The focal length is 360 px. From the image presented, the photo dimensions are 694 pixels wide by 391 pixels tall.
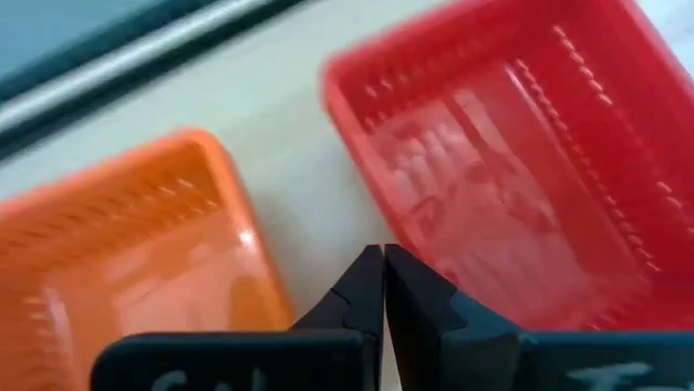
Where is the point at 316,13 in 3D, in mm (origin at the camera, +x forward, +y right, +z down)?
(225, -20, -114)

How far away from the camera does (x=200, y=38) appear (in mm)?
224

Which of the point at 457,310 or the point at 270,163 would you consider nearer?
the point at 457,310

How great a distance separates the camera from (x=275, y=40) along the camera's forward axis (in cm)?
22.1

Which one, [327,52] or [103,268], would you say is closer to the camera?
[103,268]

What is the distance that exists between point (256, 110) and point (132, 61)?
0.274 ft

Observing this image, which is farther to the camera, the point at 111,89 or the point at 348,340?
the point at 111,89

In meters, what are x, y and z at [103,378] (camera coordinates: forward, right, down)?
(0.037, -0.025, 0.019)

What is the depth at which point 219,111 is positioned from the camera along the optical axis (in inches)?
8.33

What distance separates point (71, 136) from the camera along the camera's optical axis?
21.0 cm

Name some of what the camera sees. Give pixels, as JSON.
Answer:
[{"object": "orange basket", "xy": [135, 250]}, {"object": "red basket", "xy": [522, 162]}]

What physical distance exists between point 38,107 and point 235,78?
0.396 ft

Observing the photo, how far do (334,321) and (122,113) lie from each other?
8.29 inches

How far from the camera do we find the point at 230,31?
0.23 meters

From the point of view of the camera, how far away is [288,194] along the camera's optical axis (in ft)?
0.69

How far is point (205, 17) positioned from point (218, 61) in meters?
0.03

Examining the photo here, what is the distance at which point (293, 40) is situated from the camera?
222 millimetres

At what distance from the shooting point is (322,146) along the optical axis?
21.6 cm
